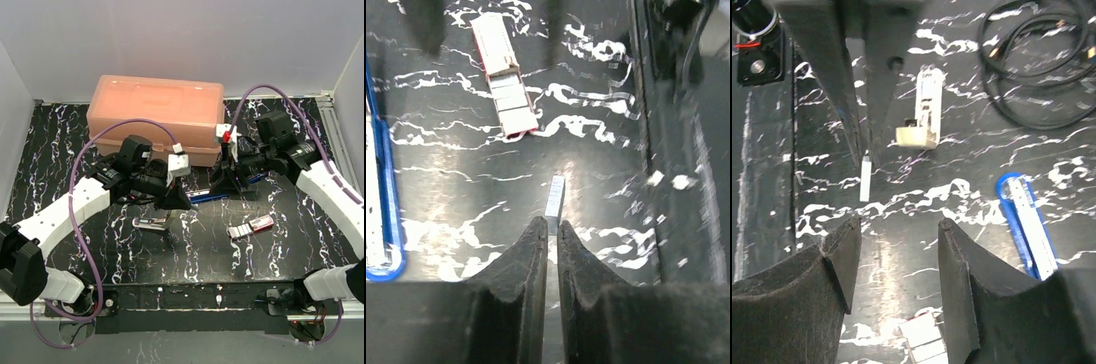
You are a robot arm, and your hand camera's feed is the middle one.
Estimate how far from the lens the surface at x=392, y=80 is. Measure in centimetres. approximately 34.1 cm
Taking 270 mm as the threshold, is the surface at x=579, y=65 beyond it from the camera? yes
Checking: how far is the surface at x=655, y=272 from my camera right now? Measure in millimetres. approximately 339 mm
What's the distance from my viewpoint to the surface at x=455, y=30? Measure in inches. approximately 14.6 in
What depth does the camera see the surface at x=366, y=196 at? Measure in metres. approximately 0.282 m
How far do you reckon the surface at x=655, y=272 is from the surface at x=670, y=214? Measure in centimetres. approximately 6.6 cm
